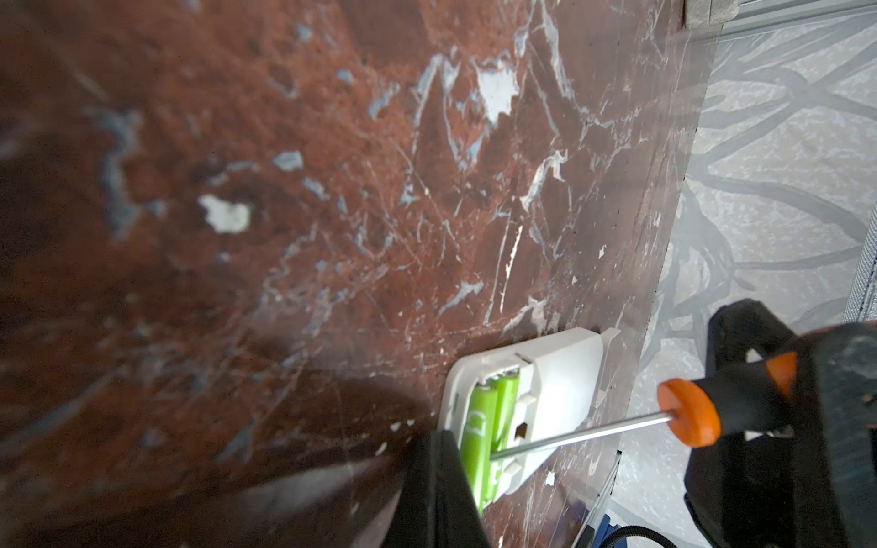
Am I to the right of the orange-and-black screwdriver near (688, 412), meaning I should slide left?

Nope.

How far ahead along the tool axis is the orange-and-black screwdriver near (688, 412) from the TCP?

5 millimetres.

